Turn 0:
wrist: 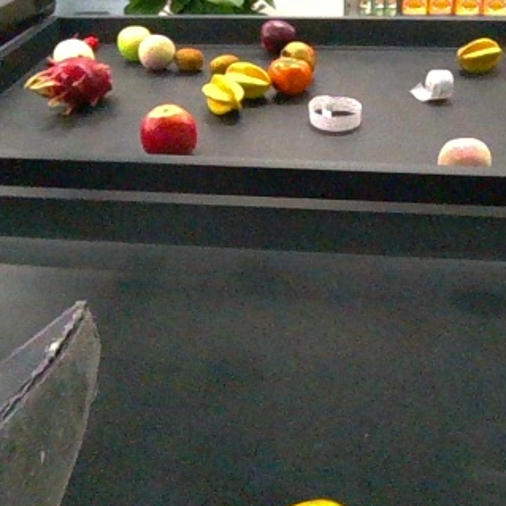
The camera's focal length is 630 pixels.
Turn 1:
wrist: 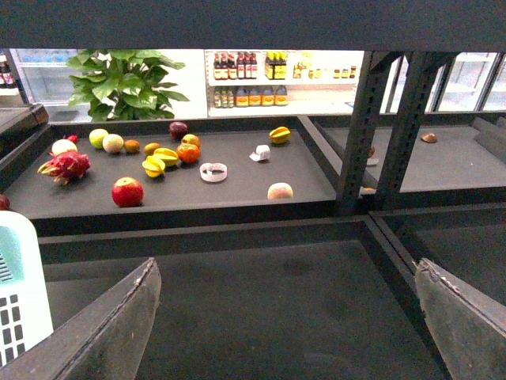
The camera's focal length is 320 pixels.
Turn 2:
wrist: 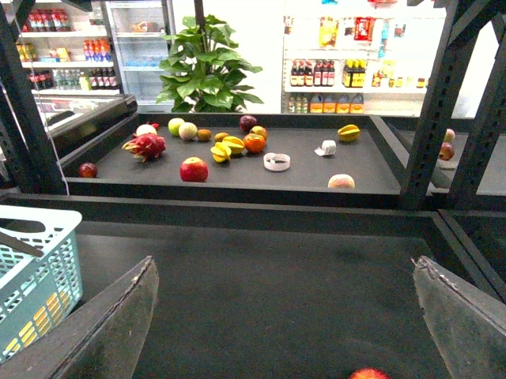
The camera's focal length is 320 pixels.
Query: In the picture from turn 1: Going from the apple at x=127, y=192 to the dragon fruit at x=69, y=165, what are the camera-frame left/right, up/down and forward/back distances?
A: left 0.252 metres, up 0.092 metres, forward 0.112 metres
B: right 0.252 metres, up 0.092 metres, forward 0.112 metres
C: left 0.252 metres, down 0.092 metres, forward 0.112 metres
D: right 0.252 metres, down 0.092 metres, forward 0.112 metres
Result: A: left 0.252 metres, up 0.092 metres, forward 0.112 metres
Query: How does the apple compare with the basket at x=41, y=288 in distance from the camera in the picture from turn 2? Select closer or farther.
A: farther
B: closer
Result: A: farther
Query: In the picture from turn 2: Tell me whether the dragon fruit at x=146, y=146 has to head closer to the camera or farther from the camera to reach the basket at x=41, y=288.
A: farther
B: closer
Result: B: closer
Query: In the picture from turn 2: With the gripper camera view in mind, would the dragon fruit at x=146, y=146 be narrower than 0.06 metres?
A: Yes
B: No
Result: B: No
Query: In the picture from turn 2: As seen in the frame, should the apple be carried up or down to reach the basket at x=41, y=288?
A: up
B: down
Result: B: down
